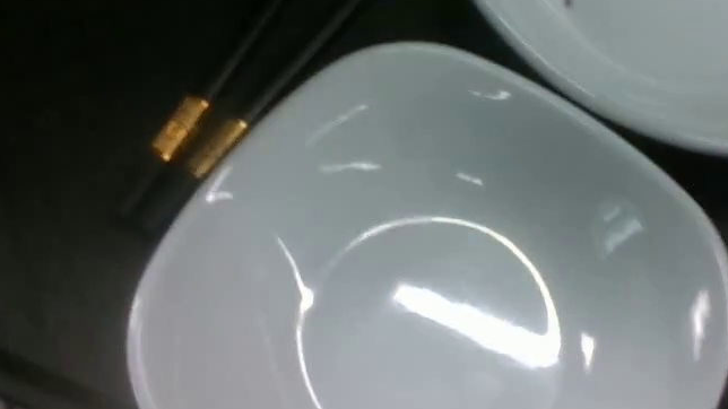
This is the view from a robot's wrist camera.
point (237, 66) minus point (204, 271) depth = 1.9 inches
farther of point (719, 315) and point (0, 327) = point (0, 327)
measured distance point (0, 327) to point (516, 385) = 5.2 inches
